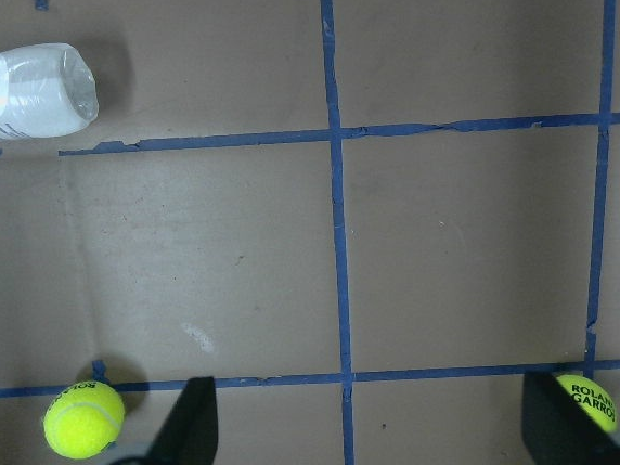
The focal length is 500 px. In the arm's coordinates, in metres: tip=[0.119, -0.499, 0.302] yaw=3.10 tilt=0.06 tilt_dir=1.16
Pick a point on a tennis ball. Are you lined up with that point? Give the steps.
Tennis ball: at (84, 418)
Going straight down, the gripper lands at: (349, 219)
Offset right in the picture ~ -0.238 m
Offset up in the picture ~ -0.168 m
Picture right, in the arm's axes = (cos(yaw), sin(yaw)) = (cos(3.10), sin(3.10)) = (-0.999, 0.042)
Picture up, in the arm's axes = (-sin(yaw), cos(yaw)) = (-0.042, -0.999)
Move = offset right * picture right + offset up * picture up = -0.238 * (-0.999, 0.042) + (-0.168) * (-0.042, -0.999) = (0.245, 0.158) m
New position = tip + move = (0.119, -0.499) + (0.245, 0.158) = (0.364, -0.341) m
Length of the move = sqrt(0.245**2 + 0.158**2) = 0.292 m
Lined up (within 0.02 m)? 0.292 >= 0.02, so no
